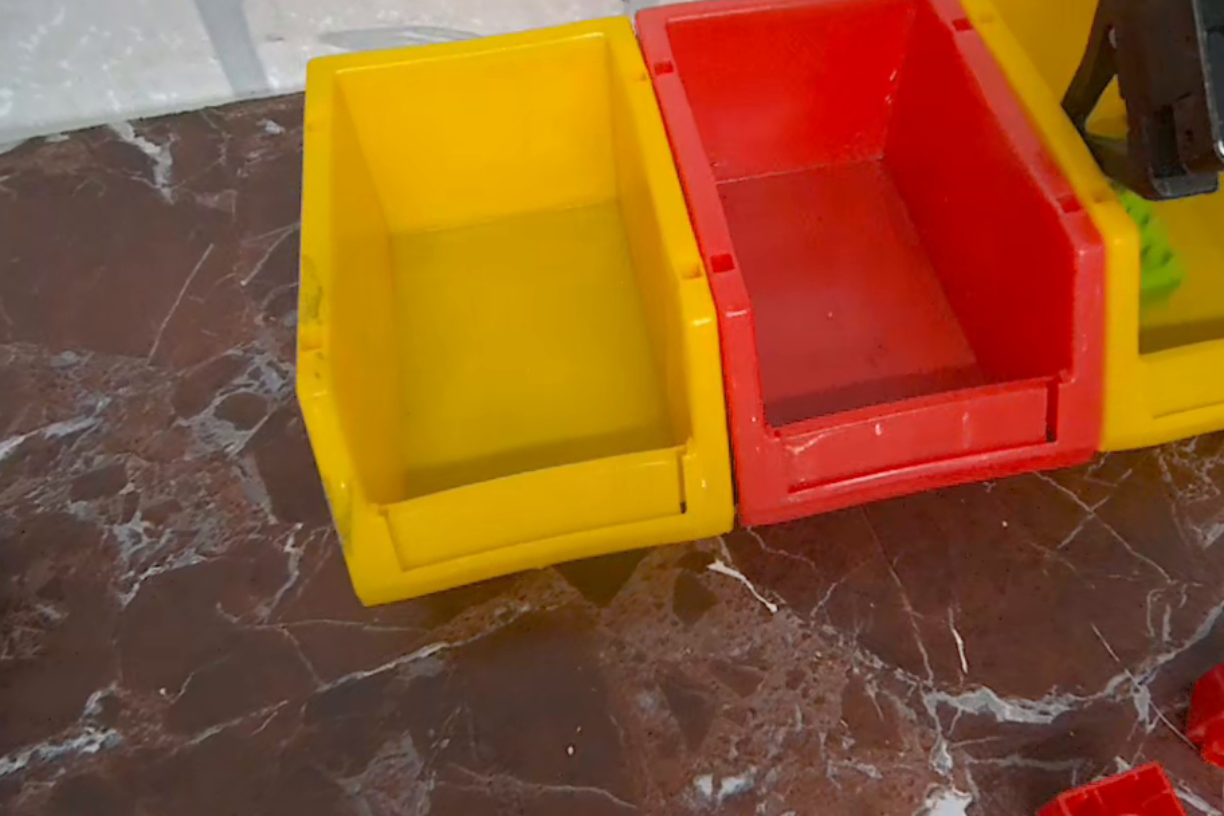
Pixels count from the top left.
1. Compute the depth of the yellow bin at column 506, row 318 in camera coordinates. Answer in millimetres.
~362 mm
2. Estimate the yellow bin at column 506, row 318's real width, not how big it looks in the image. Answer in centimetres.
~12.0 cm
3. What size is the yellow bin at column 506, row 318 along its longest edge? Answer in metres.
~0.181 m
